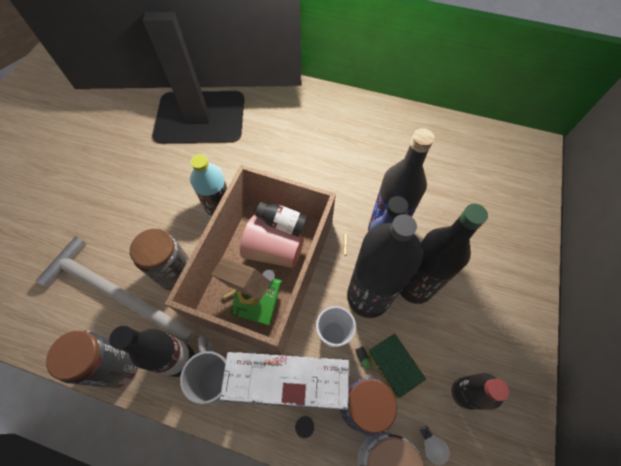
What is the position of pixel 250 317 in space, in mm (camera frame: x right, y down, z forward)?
(-111, 158, 679)

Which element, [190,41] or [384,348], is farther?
[190,41]

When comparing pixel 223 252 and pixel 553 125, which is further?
pixel 553 125

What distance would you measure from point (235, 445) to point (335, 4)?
903 millimetres

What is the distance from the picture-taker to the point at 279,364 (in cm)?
48.8

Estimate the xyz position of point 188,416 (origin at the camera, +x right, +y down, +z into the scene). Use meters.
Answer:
(-0.212, 0.321, 0.635)

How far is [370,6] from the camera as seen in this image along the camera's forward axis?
0.784 meters

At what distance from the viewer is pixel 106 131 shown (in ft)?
3.006

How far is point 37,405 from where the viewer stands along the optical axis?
1445 millimetres

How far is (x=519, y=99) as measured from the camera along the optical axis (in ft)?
2.835

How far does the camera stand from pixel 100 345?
1.825ft

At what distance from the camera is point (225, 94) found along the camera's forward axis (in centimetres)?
95.9

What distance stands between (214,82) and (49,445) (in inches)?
58.76

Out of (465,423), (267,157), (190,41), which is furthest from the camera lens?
(267,157)

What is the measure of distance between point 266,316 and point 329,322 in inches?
4.75

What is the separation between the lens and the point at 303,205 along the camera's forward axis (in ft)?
2.507

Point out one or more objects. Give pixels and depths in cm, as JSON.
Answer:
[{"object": "bottle", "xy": [479, 391], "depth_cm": 56.1}, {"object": "block", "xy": [242, 278], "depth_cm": 59.4}]

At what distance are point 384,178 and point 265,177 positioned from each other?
23.6cm
